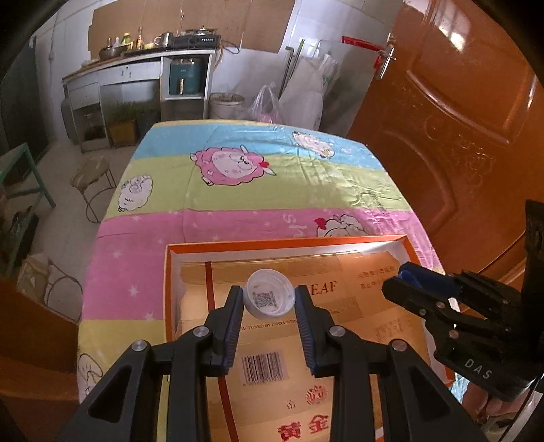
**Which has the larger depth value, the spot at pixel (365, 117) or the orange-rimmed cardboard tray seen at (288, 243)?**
The spot at pixel (365, 117) is more distant.

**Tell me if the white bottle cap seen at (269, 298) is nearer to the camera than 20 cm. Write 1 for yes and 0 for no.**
1

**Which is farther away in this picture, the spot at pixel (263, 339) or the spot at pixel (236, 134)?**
The spot at pixel (236, 134) is further away.

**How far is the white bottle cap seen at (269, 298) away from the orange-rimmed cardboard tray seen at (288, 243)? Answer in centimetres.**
Around 9.8 cm.

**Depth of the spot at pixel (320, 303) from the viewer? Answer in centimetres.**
Approximately 19.9 cm.

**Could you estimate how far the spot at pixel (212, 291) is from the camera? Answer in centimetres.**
Maybe 18.6 cm.

